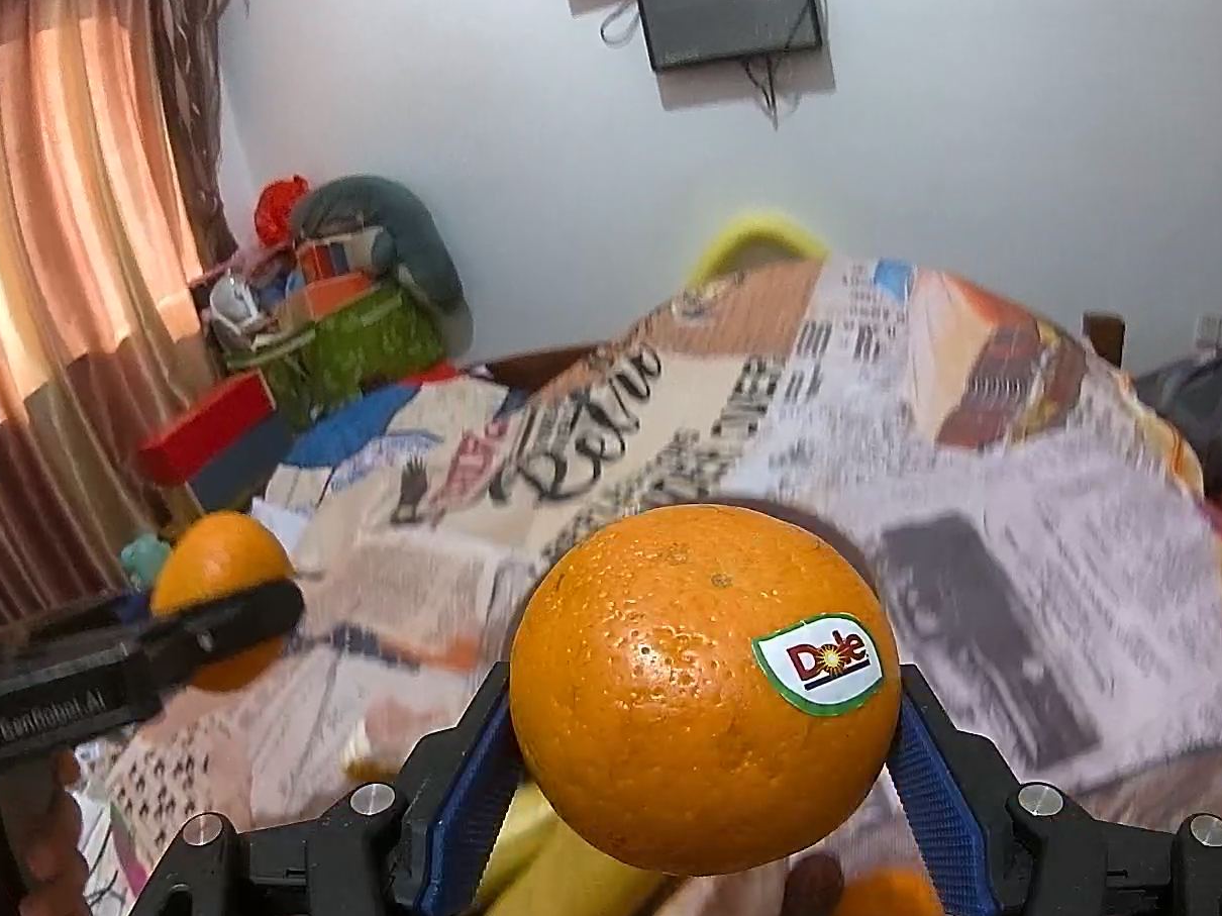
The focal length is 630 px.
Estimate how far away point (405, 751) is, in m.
0.244
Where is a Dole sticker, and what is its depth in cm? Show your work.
Position in the image: (822, 662)
Opposite edges: (804, 620), (839, 713)
Apparent size = √((839 - 804)² + (713 - 620)²) = 99 px
Real size ≈ 1.4 cm
Distance from the camera = focal length · real size / apparent size = 630 · 1.4 / 99 = 8.9 cm
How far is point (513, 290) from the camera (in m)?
1.639
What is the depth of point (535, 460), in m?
0.520
